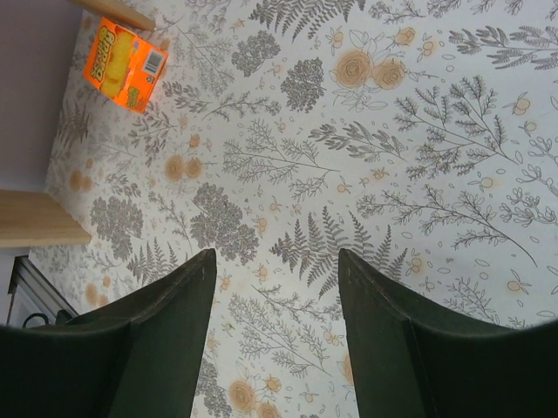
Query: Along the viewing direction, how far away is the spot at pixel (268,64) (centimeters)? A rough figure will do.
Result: Approximately 42 centimeters.
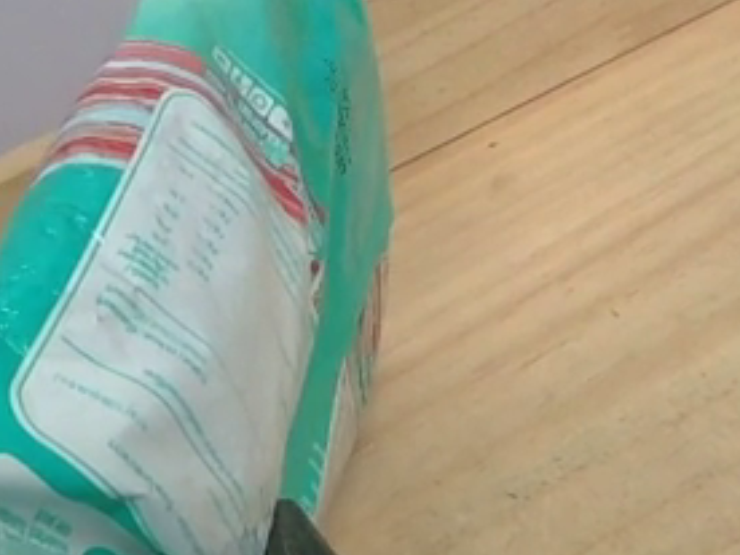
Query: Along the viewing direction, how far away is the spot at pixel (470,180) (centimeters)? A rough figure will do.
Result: Approximately 30 centimeters.
